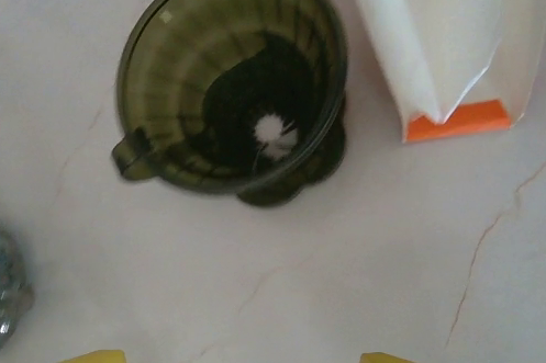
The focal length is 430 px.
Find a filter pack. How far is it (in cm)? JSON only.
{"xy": [447, 32], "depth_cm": 17.2}
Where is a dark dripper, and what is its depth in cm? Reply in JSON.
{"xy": [233, 76], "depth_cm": 23.5}
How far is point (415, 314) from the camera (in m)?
0.23
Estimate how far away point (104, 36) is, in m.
0.31
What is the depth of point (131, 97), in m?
0.20
